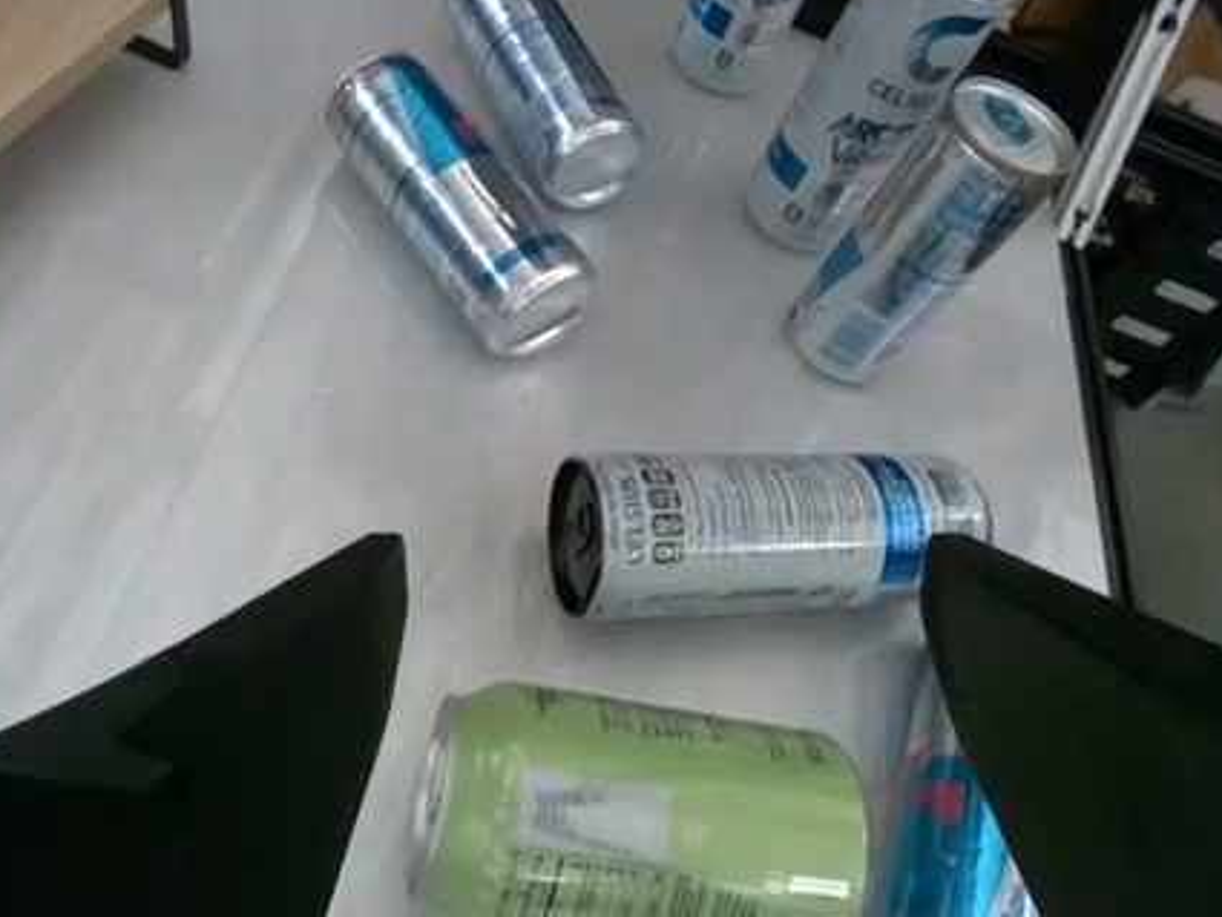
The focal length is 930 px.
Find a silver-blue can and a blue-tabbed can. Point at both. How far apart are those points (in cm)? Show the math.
Silver-blue can: pixel (516, 271), depth ~ 36.4 cm
Blue-tabbed can: pixel (950, 875), depth ~ 28.7 cm
Difference across the image ~ 24.3 cm
Depth difference = 36.4 - 28.7 = 7.7 cm
Straight-line distance = sqrt(difference across the image**2 + depth difference**2) = sqrt(24.3**2 + 7.7**2) = 25.5 cm
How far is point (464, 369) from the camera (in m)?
0.39
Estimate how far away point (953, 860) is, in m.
0.29
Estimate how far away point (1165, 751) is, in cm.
6.8
